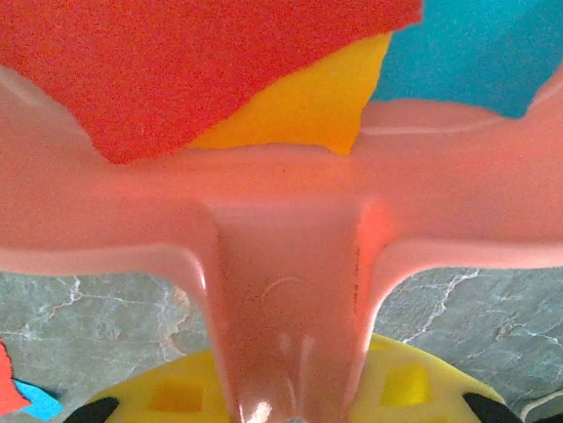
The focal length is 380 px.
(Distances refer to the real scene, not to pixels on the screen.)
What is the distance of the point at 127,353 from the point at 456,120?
0.121 metres

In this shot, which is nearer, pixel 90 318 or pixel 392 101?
pixel 392 101

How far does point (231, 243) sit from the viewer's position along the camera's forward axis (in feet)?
0.221

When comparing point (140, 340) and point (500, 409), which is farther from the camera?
point (140, 340)

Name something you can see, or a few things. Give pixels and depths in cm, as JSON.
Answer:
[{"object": "grey stone-look worktop", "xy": [495, 305], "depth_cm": 13.0}]

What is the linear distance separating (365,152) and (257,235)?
0.026m

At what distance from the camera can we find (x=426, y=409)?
6.5 cm

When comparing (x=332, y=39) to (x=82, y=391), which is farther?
(x=82, y=391)

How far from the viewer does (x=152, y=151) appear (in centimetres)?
7.1

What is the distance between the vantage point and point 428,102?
75 millimetres

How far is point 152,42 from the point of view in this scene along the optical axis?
0.211 feet

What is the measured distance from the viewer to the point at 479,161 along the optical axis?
70mm

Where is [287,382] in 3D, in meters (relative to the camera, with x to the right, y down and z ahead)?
(0.001, 0.037, 0.083)

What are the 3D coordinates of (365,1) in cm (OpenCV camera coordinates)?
(1.4, -3.5, 6.3)

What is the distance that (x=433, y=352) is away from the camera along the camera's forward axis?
0.144 m

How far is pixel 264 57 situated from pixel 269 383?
0.216 feet

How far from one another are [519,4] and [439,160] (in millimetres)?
30

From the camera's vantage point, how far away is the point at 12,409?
142mm
